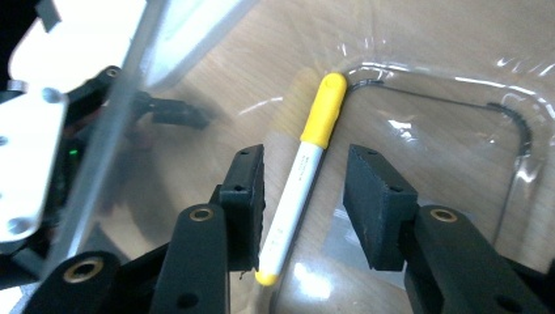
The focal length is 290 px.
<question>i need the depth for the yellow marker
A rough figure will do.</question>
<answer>approx. 17 centimeters</answer>
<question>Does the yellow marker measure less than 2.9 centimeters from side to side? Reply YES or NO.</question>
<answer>YES</answer>
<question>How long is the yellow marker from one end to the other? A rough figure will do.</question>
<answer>approx. 14 centimeters</answer>
